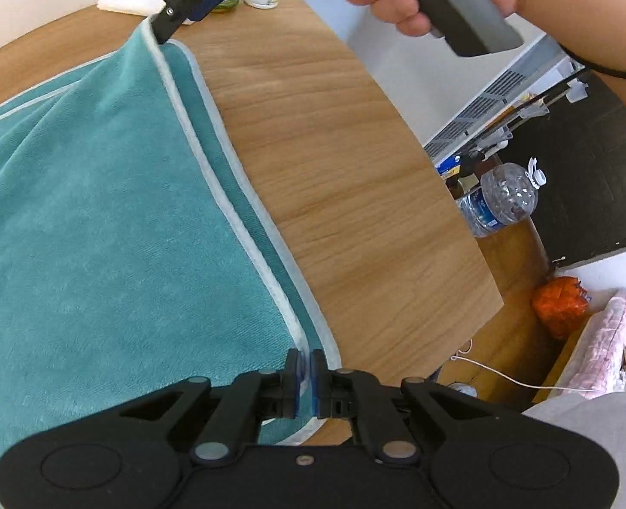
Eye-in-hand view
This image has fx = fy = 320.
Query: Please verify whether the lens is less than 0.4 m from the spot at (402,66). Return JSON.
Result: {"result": false}
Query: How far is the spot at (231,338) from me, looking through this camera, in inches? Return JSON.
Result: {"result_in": 6.6}
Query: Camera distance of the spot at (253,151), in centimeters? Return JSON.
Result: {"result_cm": 22.7}
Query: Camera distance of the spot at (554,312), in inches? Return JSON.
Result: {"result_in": 58.0}
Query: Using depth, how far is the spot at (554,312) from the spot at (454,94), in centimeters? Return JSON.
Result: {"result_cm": 170.6}
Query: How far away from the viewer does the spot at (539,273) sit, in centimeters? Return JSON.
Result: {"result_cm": 165.6}
